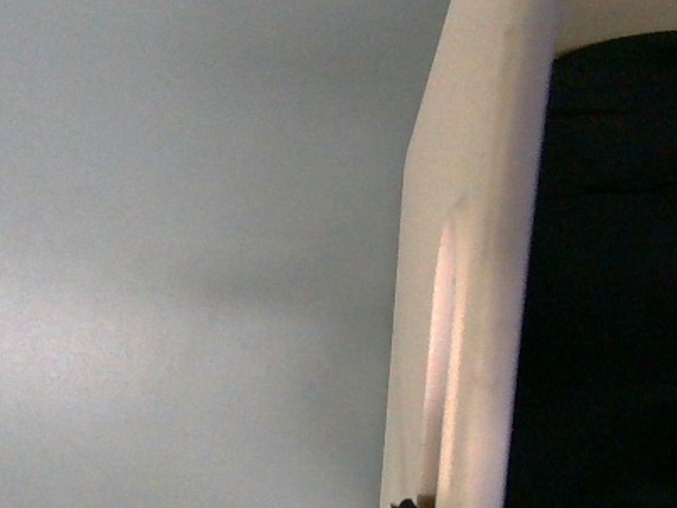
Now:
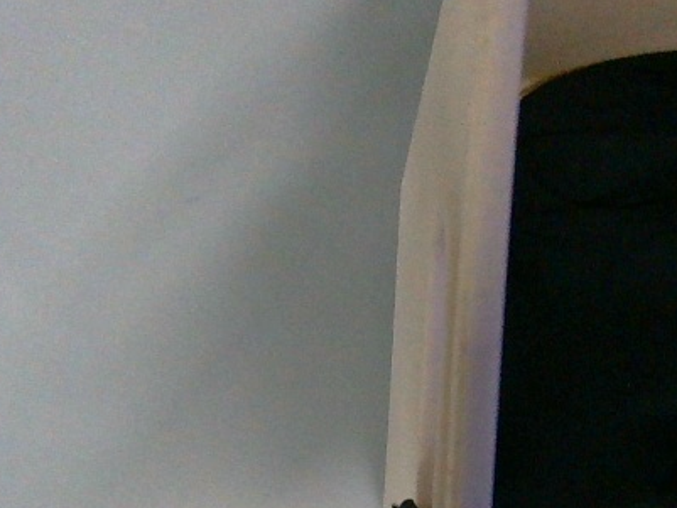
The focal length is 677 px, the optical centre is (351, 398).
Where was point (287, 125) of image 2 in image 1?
[258, 89]
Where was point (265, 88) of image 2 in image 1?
[235, 47]
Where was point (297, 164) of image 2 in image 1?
[269, 133]
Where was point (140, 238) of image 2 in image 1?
[98, 210]
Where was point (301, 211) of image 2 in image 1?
[272, 185]
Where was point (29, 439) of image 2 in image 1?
out of view
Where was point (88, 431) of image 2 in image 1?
[43, 415]
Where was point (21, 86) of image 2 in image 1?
out of view
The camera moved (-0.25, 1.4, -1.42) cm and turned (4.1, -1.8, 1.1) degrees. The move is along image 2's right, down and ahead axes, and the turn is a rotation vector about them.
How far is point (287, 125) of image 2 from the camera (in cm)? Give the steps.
Same point in image 1: (258, 89)
Lens distortion: small
Corrected for the turn = (258, 89) rotated by (-4.1, 1.8, -1.1) degrees = (277, 148)
Shift in y = 148 − 125 = 23 px
Pixels from centre = 148 − 398 = -250 px
Depth = (focal length × move down − pixels from centre × move ahead) ÷ shift = (677 × 1.4 − (-250) × (-1.42)) ÷ 23 = (947.8 − 355) ÷ 23 = 592.8 ÷ 23 = 25.8 cm
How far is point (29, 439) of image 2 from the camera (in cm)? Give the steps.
Same point in image 1: out of view, so can't triangulate
Depth ≈ 28.0 cm
